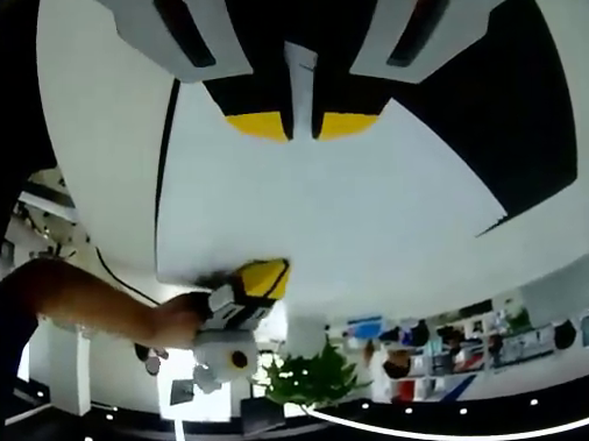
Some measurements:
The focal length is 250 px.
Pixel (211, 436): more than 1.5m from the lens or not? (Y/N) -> Y
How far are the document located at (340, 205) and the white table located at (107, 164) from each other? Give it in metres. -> 0.178m
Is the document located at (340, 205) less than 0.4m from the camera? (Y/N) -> Y
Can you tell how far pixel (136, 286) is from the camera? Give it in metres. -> 0.412m
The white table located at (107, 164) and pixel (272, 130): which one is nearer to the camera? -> pixel (272, 130)
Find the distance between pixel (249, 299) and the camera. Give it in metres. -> 0.256m
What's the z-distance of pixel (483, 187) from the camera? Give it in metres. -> 0.160m
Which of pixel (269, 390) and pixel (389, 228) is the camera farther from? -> pixel (269, 390)
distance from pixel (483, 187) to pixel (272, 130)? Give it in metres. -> 0.175m
